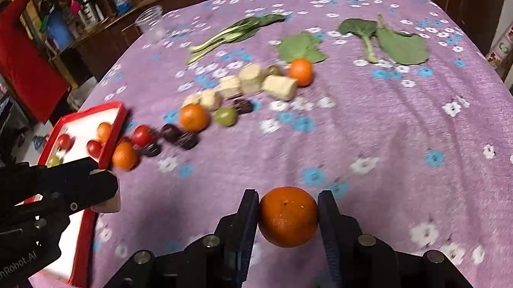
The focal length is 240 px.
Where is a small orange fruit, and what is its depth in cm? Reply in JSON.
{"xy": [194, 119], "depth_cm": 26.6}
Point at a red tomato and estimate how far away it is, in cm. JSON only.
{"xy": [143, 136], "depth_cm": 26.5}
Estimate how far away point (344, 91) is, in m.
0.29
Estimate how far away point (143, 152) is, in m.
0.26
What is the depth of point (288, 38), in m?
0.39
